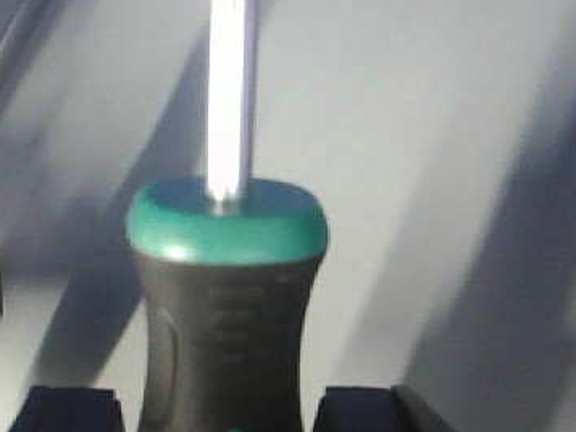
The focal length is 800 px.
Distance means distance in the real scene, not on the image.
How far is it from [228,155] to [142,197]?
11mm

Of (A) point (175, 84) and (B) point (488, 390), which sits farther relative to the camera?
(A) point (175, 84)

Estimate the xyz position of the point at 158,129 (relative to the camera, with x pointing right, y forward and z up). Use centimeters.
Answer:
(-4.1, 25.3, 2.8)

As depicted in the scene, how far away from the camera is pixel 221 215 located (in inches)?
3.40

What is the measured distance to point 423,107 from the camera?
21.0cm

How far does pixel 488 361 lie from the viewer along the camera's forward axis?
6.91 inches

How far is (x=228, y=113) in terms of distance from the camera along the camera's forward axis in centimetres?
9.0

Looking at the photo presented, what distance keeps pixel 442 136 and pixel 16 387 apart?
0.14 metres

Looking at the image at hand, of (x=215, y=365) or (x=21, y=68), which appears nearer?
(x=215, y=365)

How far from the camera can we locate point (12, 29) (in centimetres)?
31.2

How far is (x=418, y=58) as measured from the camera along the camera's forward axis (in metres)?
0.22

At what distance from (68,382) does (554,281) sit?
5.21 inches

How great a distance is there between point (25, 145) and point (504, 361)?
18.6 cm

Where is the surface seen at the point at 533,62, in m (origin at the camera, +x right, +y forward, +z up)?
(0.060, 0.202, 0.038)

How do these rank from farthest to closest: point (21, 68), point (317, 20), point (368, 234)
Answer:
1. point (21, 68)
2. point (317, 20)
3. point (368, 234)

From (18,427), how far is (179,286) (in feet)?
0.09

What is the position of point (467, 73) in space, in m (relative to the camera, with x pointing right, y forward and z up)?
(0.045, 0.209, 0.036)

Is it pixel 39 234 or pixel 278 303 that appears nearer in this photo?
pixel 278 303

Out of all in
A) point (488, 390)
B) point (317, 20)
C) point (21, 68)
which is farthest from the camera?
point (21, 68)

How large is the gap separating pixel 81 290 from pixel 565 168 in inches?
5.48

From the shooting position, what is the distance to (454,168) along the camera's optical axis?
0.652ft

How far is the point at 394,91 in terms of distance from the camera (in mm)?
217

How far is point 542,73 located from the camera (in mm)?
199
